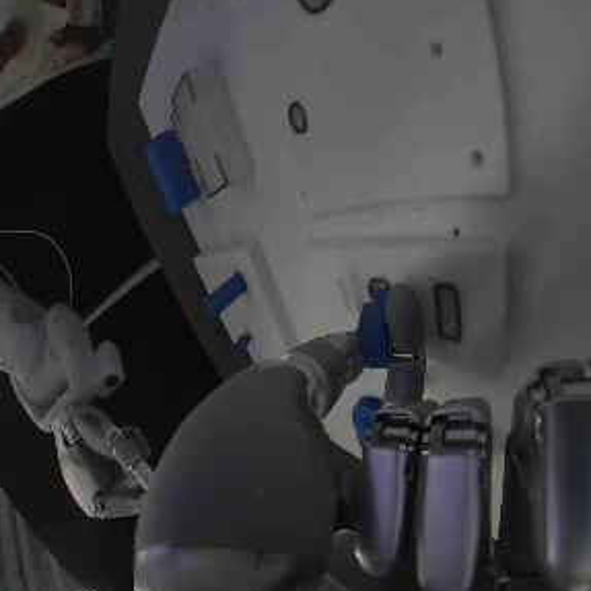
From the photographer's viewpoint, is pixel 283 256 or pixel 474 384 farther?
pixel 283 256

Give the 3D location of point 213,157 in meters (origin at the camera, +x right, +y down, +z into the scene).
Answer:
(-0.056, -0.075, 0.184)

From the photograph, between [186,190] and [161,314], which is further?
[161,314]

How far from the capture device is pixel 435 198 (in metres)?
0.103

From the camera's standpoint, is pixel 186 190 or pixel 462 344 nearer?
pixel 462 344

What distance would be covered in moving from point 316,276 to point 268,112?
82 mm

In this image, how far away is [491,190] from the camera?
0.077 metres

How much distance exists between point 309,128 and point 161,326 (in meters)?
1.385

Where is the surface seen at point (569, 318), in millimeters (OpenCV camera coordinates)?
(101, 1, 72)

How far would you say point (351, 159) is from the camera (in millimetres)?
118

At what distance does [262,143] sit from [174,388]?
1.332 metres

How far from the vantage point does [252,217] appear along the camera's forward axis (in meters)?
0.221

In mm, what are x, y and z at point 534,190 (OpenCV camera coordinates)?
(76, -33, 71)

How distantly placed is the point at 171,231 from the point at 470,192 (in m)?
0.444

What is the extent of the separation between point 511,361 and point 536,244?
48 mm

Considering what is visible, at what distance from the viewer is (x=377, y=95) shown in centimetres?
9.5

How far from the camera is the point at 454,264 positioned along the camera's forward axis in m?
0.099

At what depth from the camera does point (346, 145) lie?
11.7cm

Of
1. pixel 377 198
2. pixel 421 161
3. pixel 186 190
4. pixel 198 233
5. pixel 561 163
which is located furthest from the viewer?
pixel 198 233

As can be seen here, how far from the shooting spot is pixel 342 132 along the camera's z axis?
115 mm

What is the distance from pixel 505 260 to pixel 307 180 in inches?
3.86

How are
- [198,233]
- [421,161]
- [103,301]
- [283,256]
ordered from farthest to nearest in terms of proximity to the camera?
1. [103,301]
2. [198,233]
3. [283,256]
4. [421,161]

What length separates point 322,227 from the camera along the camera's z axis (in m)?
0.165
